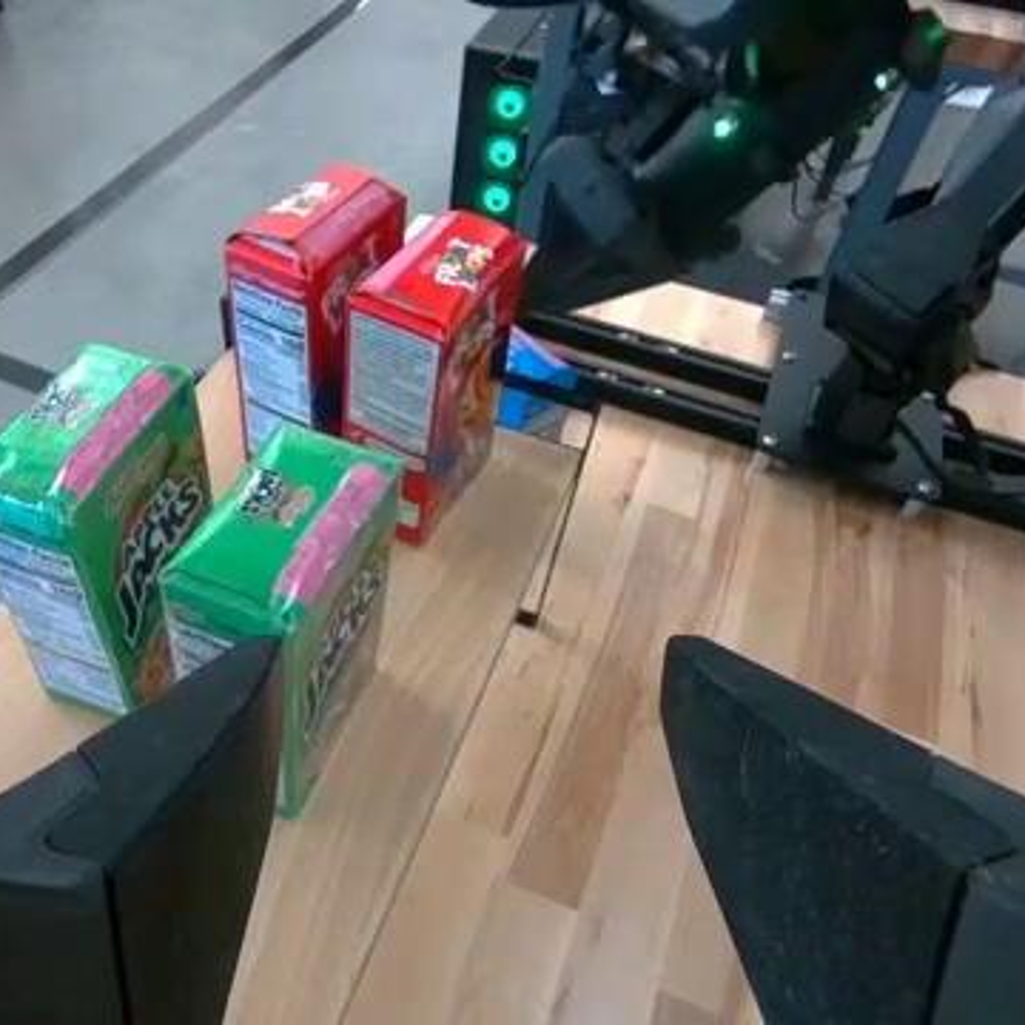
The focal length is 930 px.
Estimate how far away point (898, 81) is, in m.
0.399
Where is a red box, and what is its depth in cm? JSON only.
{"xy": [323, 237], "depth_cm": 35.5}
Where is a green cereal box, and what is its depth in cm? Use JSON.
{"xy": [83, 488], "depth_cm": 26.7}
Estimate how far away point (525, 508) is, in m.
0.435
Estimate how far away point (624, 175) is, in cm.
40.0
